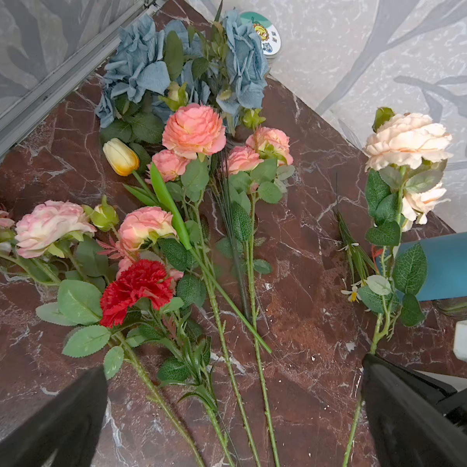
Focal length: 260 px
(1) After a 0.13 meters push forward along its pointing axis, is the end effector still shy of the yellow tulip located at [123, 159]? Answer in JSON.
Solution: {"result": true}
(2) Must the jaws be moved left so they line up with the yellow tulip located at [123, 159]? Answer in JSON.
Solution: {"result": true}
(3) I need the distance from the fingertips to the green stem located at [131, 355]. Report lengths in m. Answer in JSON.
Solution: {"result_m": 0.227}
(4) Compute the lateral displacement of the red bloom located at [141, 281] from the center of the fingertips. Report lengths in m. Answer in JSON. Positive means left.
Solution: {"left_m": 0.086}
(5) If the hand keeps moving straight where it points, how far until the fingertips are level with the red bloom located at [141, 281] in m? Answer in JSON.
Solution: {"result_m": 0.135}
